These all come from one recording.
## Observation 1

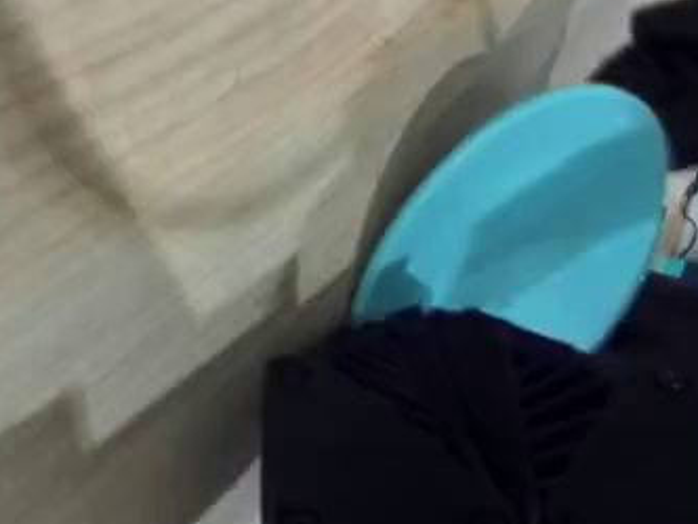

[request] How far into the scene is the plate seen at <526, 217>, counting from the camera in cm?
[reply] 20.5
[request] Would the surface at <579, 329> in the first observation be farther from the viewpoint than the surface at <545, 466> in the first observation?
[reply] yes
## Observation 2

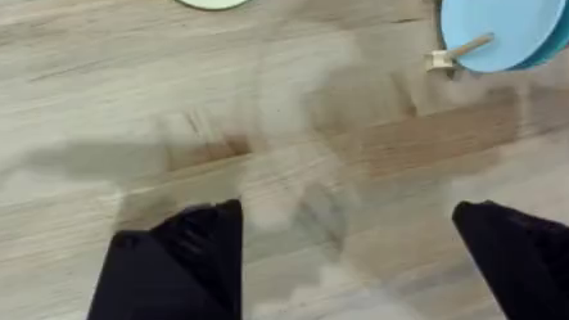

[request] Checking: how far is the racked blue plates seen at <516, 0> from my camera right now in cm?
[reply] 39.2
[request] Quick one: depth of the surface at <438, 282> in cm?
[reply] 44.9
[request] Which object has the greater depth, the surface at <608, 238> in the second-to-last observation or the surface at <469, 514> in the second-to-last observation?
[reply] surface at <608, 238> in the second-to-last observation
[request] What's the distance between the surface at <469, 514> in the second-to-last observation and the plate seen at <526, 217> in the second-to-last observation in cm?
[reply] 9.5
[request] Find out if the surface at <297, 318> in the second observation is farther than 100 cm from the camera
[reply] no
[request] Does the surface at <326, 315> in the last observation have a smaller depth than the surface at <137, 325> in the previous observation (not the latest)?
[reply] no
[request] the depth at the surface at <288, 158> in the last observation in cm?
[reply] 41.2
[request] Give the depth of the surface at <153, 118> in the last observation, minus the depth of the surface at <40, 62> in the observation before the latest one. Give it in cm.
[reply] 28.6
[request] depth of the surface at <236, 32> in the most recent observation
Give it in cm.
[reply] 40.5
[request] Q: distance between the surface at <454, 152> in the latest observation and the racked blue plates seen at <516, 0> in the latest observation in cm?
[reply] 14.0
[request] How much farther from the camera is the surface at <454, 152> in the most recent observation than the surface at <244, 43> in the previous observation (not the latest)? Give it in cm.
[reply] 33.7
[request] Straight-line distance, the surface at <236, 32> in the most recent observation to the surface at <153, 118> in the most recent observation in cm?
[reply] 10.4
